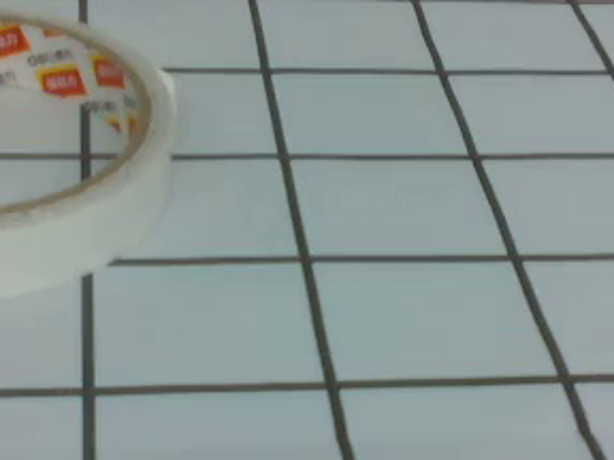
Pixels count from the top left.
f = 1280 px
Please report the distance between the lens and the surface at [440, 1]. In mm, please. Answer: 400 mm
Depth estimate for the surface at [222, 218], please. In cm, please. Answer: 30 cm
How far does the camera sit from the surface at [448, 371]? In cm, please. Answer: 27 cm
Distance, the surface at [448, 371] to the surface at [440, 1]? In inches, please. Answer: 6 in
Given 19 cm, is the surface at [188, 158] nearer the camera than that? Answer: no
